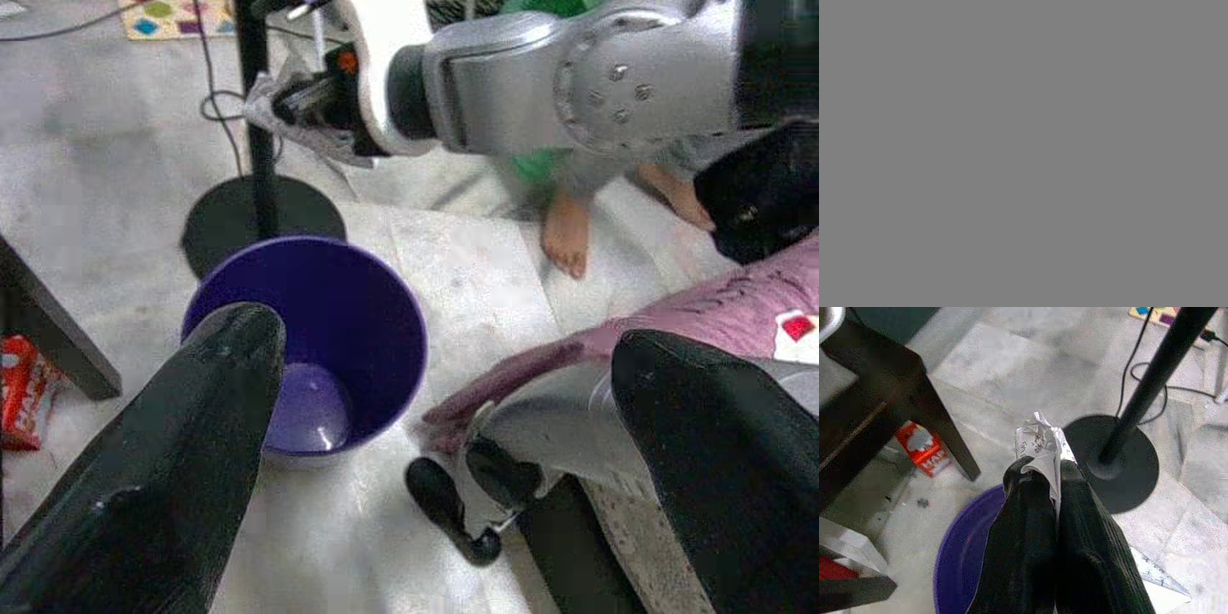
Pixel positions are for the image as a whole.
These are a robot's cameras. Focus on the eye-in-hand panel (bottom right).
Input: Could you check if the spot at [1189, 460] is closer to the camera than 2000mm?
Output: yes
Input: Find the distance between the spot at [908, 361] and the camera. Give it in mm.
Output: 333
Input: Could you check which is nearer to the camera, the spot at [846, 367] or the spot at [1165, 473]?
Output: spot at [846, 367]
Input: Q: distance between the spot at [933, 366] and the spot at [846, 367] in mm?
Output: 584
